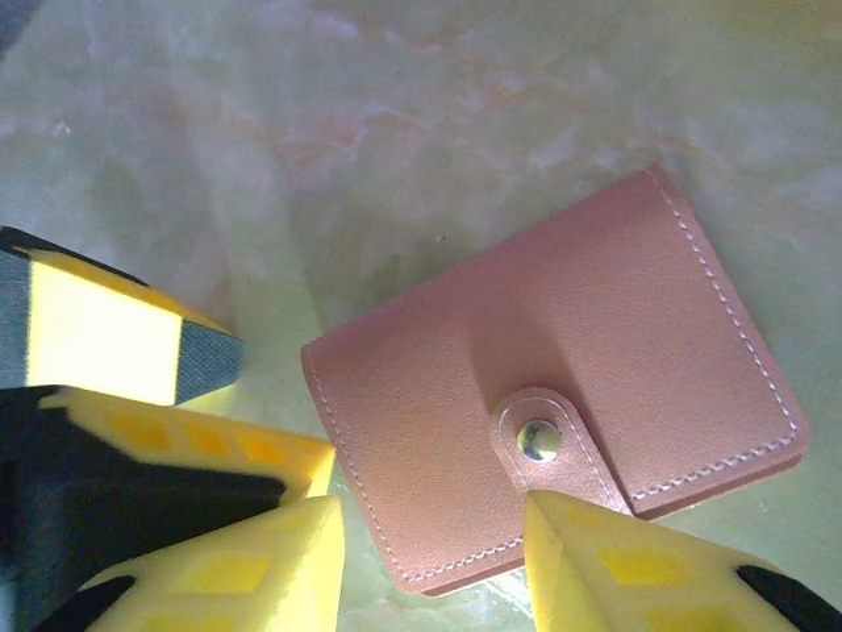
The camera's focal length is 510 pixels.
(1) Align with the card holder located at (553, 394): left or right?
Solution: right
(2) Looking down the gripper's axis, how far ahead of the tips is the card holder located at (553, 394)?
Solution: about 3.2 centimeters
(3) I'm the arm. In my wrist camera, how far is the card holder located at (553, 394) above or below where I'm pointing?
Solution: up 0.6 centimeters
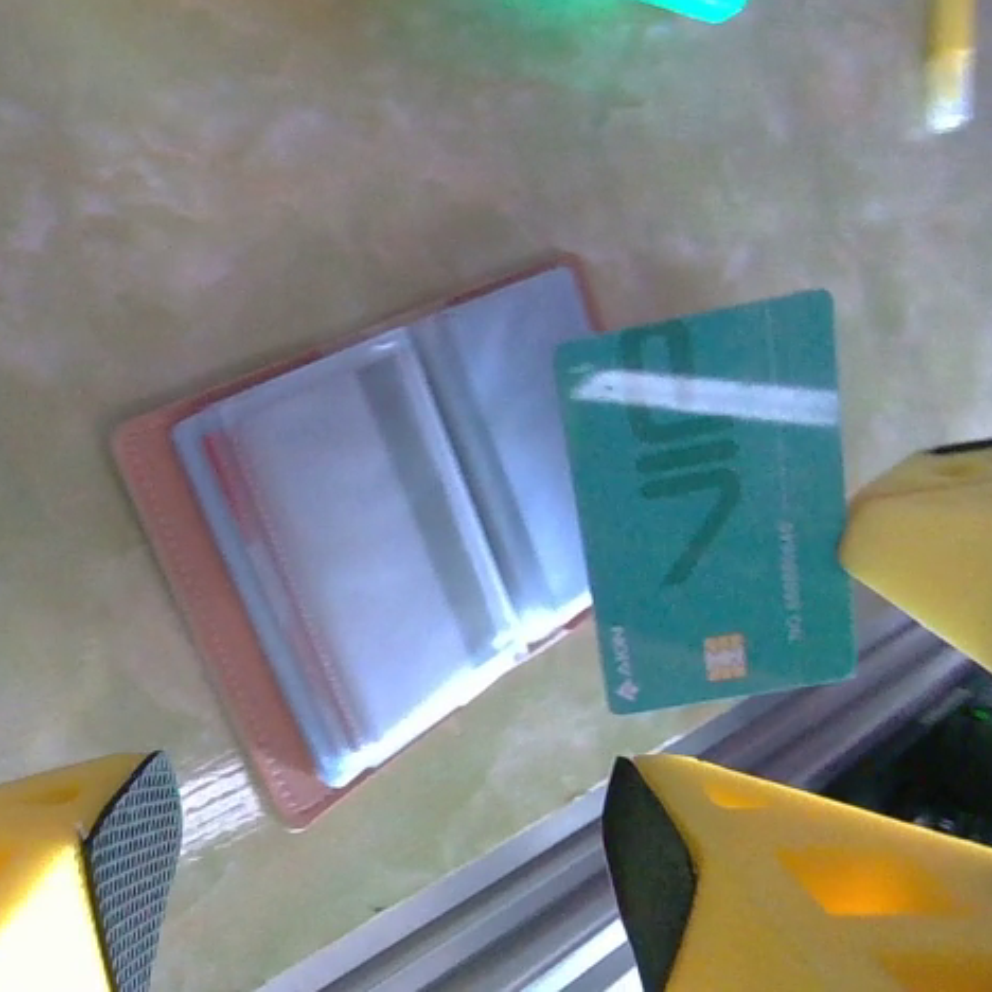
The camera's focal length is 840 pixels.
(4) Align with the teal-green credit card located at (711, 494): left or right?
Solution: right
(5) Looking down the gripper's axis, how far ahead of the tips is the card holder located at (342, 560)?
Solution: about 9.8 centimeters
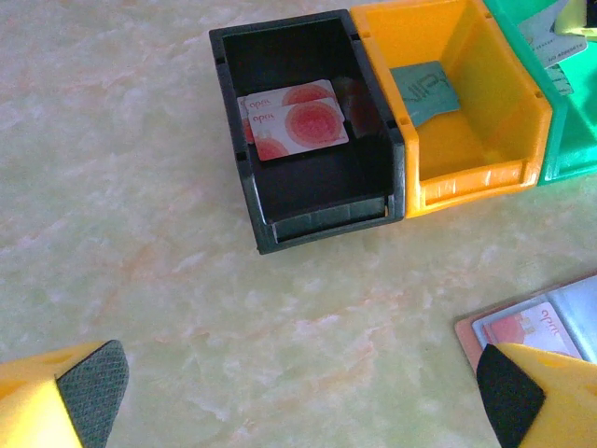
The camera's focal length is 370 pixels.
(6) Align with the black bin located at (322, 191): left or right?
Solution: right
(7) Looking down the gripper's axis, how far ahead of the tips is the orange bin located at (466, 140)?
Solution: about 28.2 centimeters
